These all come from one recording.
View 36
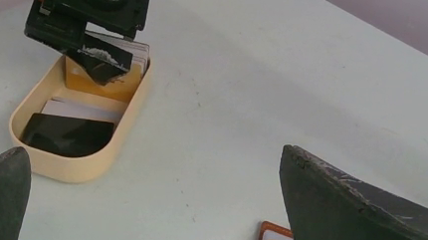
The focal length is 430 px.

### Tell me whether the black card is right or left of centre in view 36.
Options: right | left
left

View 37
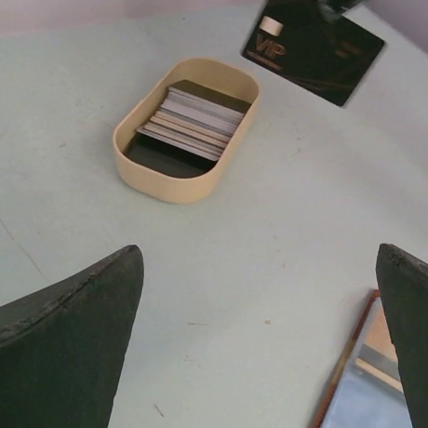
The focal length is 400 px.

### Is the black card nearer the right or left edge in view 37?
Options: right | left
right

